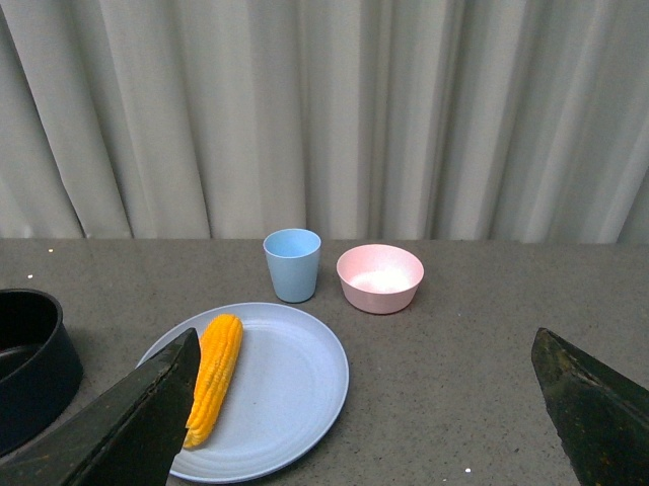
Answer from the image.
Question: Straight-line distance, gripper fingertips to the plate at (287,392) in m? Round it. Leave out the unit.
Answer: 0.35

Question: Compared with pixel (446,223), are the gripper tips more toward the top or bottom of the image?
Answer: bottom

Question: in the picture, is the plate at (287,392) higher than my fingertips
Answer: no

